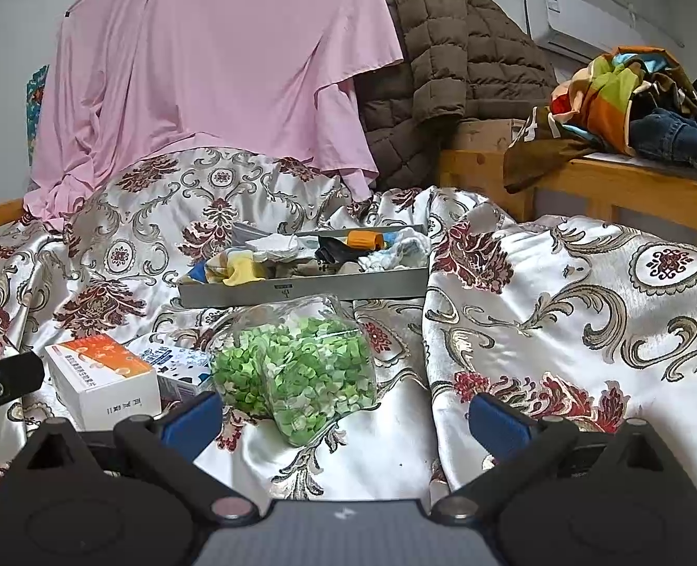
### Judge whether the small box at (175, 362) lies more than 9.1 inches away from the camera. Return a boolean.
True

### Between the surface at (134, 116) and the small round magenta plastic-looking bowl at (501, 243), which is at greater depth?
Not found

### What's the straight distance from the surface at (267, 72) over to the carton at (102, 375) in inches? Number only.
44.3

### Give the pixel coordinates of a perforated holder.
No perforated holder visible

